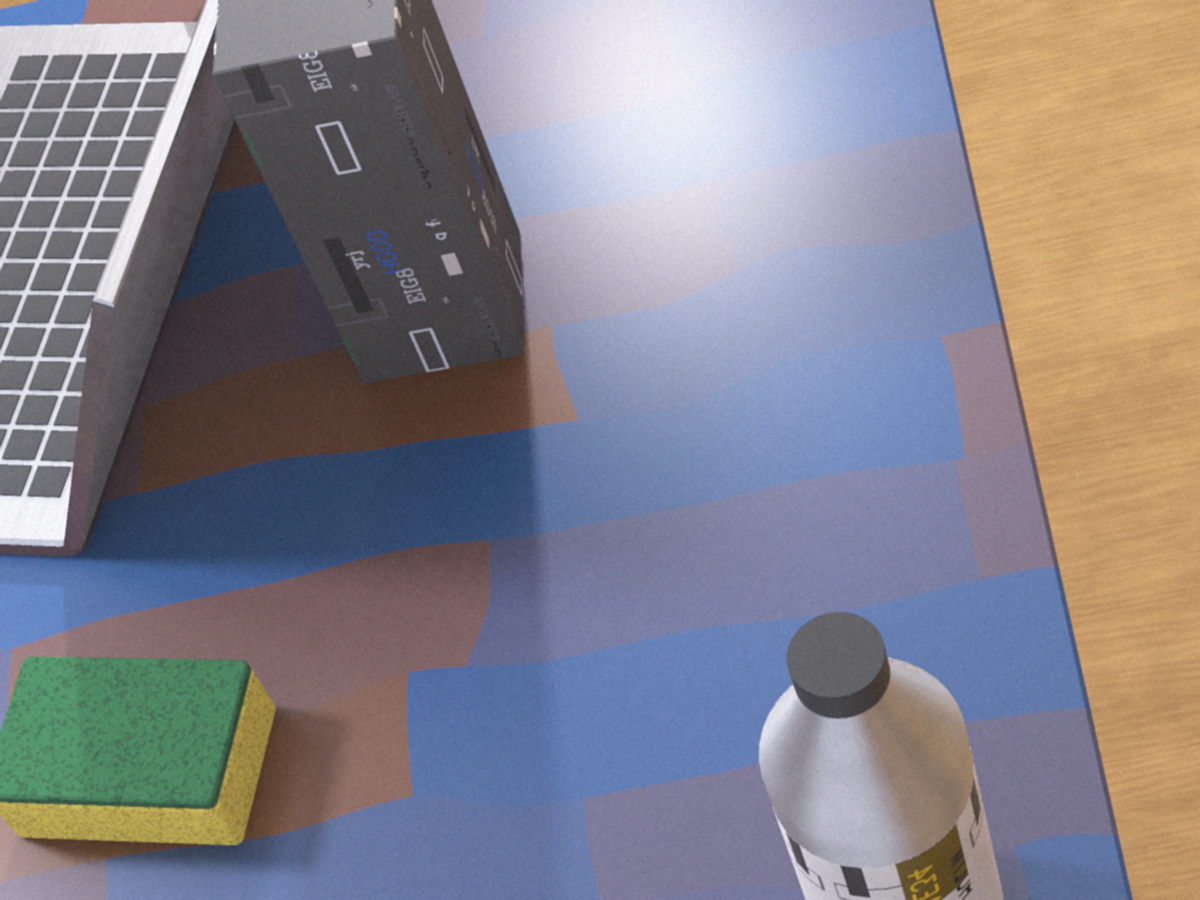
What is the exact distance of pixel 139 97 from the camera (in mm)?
1261

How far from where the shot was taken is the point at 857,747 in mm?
794

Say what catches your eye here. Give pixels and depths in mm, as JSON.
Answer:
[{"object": "box", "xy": [378, 176], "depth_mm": 1031}, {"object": "bottle", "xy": [873, 774], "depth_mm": 798}]

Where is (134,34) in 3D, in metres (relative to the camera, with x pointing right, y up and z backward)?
(-0.232, 0.207, -1.288)

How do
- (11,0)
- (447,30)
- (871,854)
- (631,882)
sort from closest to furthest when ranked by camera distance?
(871,854), (631,882), (447,30), (11,0)

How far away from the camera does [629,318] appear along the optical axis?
112.6 cm

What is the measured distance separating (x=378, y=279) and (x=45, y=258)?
211mm

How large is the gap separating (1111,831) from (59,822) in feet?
1.333

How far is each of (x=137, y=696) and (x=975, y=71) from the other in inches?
57.99

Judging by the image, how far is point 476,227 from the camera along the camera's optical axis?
106.6 centimetres

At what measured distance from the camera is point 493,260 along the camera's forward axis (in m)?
1.091

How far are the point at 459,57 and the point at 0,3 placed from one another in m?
1.569

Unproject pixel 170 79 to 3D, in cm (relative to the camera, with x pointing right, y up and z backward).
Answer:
(-21.0, 18.1, -126.3)

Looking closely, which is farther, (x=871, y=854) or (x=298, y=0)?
(x=298, y=0)

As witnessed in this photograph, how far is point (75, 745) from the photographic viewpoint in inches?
39.89

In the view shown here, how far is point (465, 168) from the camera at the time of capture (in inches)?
41.88

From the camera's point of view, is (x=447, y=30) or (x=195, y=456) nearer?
(x=195, y=456)

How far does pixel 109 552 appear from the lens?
111.4cm
